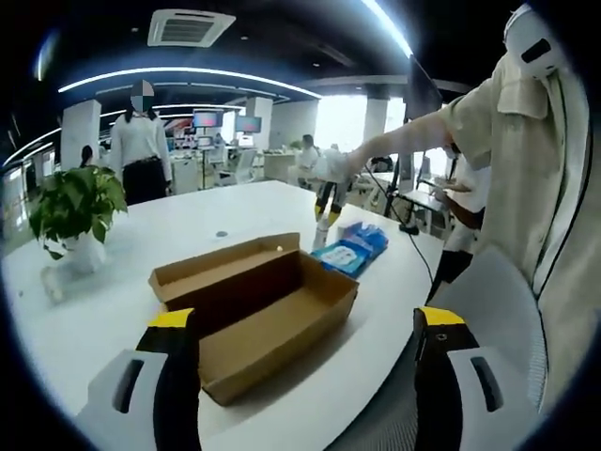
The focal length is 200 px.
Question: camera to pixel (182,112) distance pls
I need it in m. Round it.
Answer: 4.90 metres

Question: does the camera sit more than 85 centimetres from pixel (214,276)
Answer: No

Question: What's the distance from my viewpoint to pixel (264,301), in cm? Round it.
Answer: 37 centimetres

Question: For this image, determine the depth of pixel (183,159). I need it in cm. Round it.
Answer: 252 centimetres

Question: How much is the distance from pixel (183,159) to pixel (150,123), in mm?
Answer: 1743 millimetres

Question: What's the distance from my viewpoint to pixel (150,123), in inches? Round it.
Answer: 38 inches

